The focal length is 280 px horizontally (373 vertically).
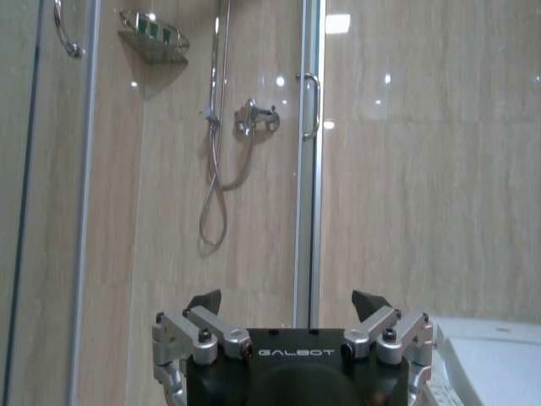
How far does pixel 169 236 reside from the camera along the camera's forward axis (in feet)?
4.152

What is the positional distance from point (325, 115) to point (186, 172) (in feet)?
2.181

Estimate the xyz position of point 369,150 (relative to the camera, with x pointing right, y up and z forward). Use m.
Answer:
(0.423, 0.187, 1.188)

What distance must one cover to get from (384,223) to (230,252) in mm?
671

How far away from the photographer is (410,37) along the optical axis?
1194 millimetres

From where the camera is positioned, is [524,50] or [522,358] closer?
[522,358]

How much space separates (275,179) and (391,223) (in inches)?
20.38

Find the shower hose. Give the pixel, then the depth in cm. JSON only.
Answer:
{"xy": [213, 168], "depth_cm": 126.3}

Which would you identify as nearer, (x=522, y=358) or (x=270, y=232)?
(x=522, y=358)

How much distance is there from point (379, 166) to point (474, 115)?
0.425 m

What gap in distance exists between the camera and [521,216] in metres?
1.092

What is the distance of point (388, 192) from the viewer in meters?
1.164

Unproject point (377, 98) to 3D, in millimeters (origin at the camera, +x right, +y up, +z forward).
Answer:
(461, 358, 1198)

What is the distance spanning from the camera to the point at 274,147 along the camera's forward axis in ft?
4.061

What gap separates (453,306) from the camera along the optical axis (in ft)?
3.586

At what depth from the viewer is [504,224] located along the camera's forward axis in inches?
43.19

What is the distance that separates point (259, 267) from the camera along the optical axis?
1.201 m

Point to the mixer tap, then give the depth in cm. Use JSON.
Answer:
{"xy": [256, 117], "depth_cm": 119.3}
